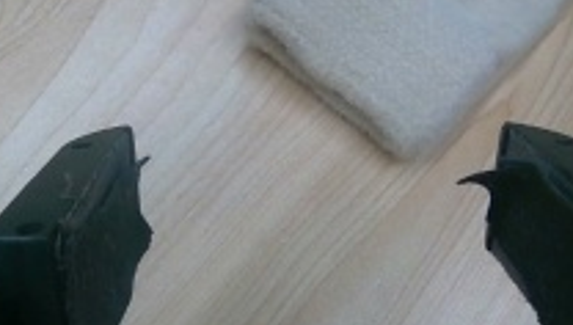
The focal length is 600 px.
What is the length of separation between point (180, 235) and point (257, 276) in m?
0.026

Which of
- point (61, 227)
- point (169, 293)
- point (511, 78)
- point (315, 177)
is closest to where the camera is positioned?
point (61, 227)

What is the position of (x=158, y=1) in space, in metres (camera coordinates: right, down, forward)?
(-0.045, -0.057, 0.212)

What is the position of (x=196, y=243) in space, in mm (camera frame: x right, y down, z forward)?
(-27, 24, 177)

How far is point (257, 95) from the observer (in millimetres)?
201

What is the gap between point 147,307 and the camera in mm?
167

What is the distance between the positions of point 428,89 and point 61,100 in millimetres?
117

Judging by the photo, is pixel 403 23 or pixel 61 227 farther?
pixel 403 23

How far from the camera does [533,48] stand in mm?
225

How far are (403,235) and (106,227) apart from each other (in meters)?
0.119

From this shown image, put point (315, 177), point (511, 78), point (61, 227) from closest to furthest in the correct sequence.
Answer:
1. point (61, 227)
2. point (315, 177)
3. point (511, 78)

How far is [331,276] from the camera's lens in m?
0.178

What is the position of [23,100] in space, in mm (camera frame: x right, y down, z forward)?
(-83, -20, 189)

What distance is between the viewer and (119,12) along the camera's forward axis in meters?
0.208

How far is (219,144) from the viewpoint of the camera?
19.2 cm

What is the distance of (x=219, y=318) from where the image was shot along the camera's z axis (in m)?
0.169

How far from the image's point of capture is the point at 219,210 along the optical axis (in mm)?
182

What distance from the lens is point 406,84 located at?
19.2 cm

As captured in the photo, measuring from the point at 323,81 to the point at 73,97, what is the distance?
0.265 feet

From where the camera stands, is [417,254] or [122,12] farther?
[122,12]

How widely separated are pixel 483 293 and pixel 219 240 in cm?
8.2

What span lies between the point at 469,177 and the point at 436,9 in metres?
0.059
